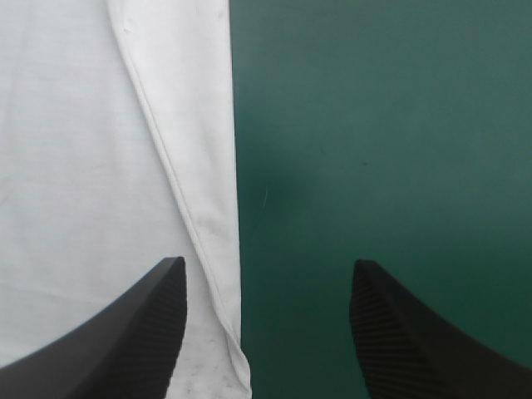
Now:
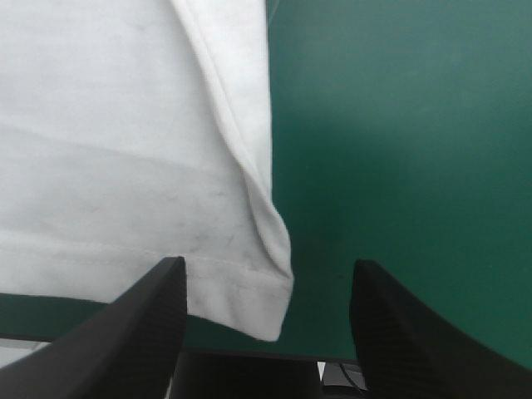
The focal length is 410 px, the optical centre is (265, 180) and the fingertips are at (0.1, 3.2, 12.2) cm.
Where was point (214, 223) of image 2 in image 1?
[207, 358]
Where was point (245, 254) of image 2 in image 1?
[224, 378]
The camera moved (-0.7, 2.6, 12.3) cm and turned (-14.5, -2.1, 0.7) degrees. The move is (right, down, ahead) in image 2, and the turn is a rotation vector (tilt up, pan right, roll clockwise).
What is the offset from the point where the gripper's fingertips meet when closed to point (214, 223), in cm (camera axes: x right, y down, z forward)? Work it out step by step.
Same point in image 1: (207, 358)
Lens distortion: small
Without the rotation = (207, 358) rotated by (14.5, 2.1, -0.7) degrees = (227, 245)
Shift in y = 245 - 223 = 22 px
Pixels from centre = 245 - 180 = 65 px
Depth = (focal length × move down - pixels from centre × move ahead) / shift = (410 × 2.6 - 65 × 12.3) / 22 = (1066 - 799.5) / 22 = 266.5 / 22 = 12.1 cm
Right of the camera = (x - centre x) × depth / focal length = (214 - 265) × 12.1 / 410 = -1.5 cm
Down from the camera = (y - centre y) × depth / focal length = (223 - 180) × 12.1 / 410 = 1.3 cm
Offset = (right, down, depth) - fingertips = (-1.5, 1.3, 12.1) - (0.1, 3.2, 12.2) = (-1.6, -1.9, -0.1) cm
Between the fingers? maybe
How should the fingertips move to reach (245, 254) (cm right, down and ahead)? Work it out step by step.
Same point in image 1: (224, 378)
Lens distortion: small
Without the rotation = (224, 378) rotated by (14.5, 2.1, -0.7) degrees = (244, 262)
Shift in y = 262 - 254 = 8 px, too small to triangulate
Estimated depth ≈ 13.7 cm
Right of the camera = (x - centre x) × depth / focal length = (245 - 265) × 13.7 / 410 = -0.7 cm
Down from the camera = (y - centre y) × depth / focal length = (254 - 180) × 13.7 / 410 = 2.5 cm
Offset = (right, down, depth) - fingertips = (-0.7, 2.5, 13.7) - (0.1, 3.2, 12.2) = (-0.8, -0.7, 1.5) cm
Between the fingers? no
